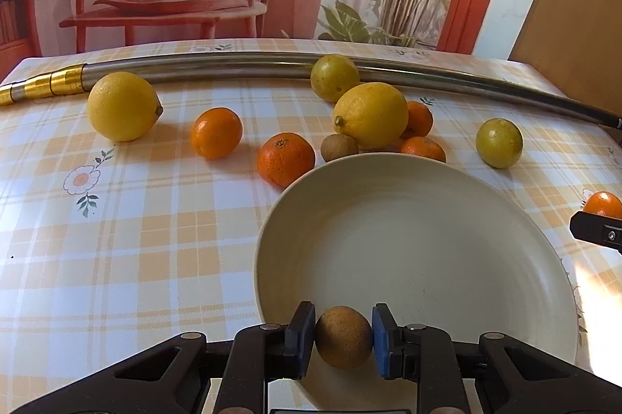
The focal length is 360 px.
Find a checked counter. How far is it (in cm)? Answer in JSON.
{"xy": [107, 247], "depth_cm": 18.8}
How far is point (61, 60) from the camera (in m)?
0.338
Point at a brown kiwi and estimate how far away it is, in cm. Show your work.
Position in the image: (343, 335)
Opposite edges: (343, 306), (343, 370)
Size in pixels = 370 - 306 = 64 px
Physical size ≈ 2.5 cm
Depth = focal length × physical size / size in pixels = 360 × 2.5 / 64 = 14.1 cm
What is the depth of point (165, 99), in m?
0.296
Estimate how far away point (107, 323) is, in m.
0.159
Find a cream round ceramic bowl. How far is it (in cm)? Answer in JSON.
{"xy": [444, 208], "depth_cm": 25.5}
